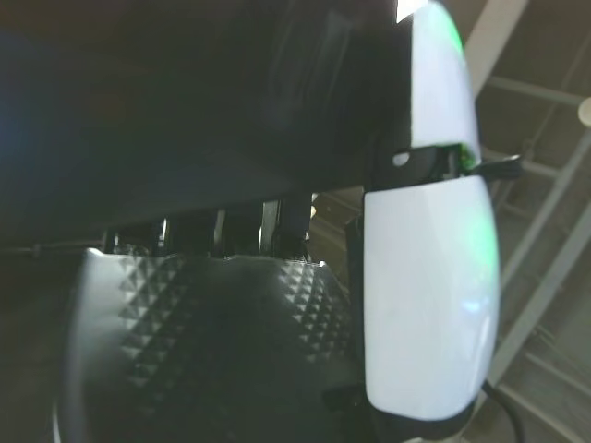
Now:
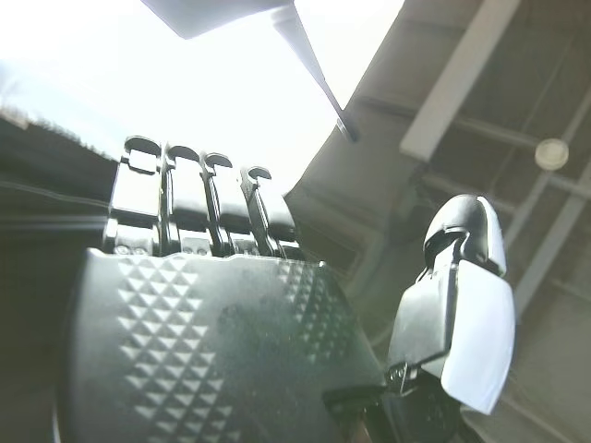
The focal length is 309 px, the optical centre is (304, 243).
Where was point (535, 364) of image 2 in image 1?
[577, 329]
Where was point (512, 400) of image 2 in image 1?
[553, 365]
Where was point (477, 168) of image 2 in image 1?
[515, 130]
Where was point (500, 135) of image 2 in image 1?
[540, 92]
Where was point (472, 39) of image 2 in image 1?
out of view
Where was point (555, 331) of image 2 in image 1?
out of view
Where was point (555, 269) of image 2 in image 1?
out of view
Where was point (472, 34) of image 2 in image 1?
out of view
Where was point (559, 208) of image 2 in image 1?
out of view
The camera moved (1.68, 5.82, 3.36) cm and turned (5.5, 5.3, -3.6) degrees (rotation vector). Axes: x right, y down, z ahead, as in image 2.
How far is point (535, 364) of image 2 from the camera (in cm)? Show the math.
Match in image 1: (577, 329)
Lens distortion: too large to triangulate
Depth by eye ≈ 203.0 cm
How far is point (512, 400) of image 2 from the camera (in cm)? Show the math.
Match in image 1: (553, 365)
Lens distortion: too large to triangulate
Depth by eye ≈ 202.7 cm
